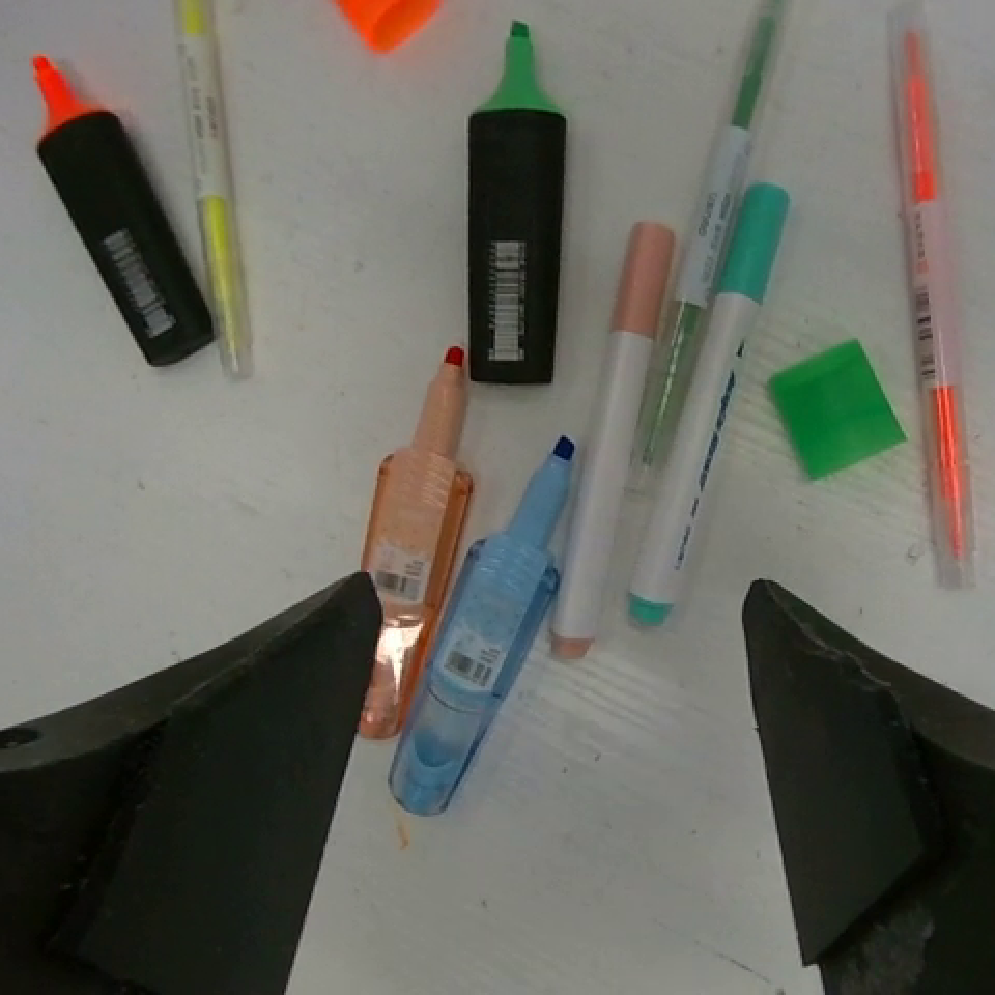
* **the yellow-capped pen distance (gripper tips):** 21.1 cm
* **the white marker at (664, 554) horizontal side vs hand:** right
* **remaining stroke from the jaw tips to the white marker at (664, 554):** 5.2 cm
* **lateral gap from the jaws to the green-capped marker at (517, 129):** left: 1.5 cm
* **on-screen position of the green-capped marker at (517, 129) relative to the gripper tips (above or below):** above
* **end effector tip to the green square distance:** 10.3 cm
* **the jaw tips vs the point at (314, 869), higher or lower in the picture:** higher
